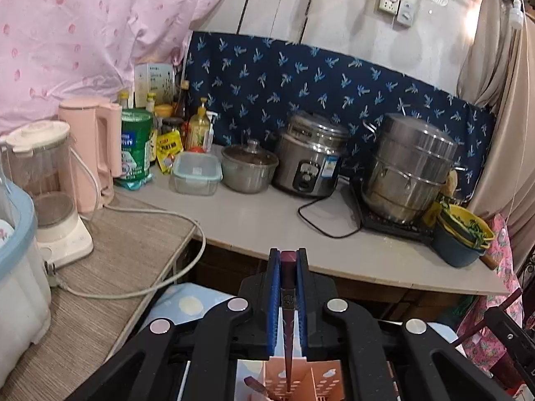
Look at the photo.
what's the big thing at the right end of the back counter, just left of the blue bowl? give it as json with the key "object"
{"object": "stacked metal steamer pot"}
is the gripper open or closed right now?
it's closed, pinching a thin dark red stick.
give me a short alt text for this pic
gripper in a home kitchen with pots on a counter
Before I do anything, I need to know how wide the lidded pot at (248, 167) is.
17.2 cm
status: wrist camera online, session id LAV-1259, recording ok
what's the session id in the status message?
the session id is LAV-1259.
